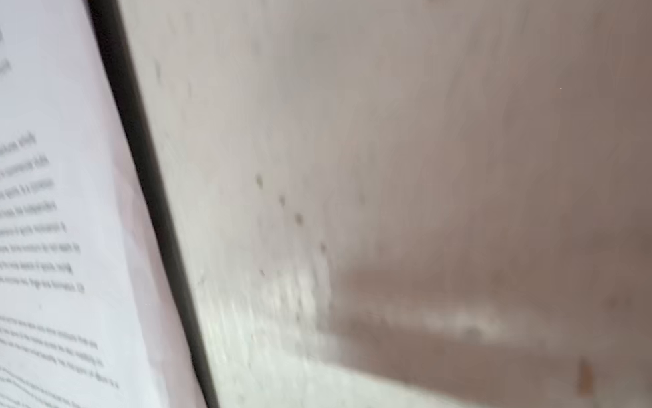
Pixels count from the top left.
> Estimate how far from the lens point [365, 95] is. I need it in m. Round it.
Depth: 0.08 meters.
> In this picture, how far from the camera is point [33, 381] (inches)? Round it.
About 7 inches from the camera.
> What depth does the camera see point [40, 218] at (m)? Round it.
It's roughly 0.13 meters from the lens.
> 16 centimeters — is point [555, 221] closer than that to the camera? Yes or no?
Yes.
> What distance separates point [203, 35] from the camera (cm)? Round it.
9 centimeters from the camera.
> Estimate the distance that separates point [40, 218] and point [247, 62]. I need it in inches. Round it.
approx 3 inches
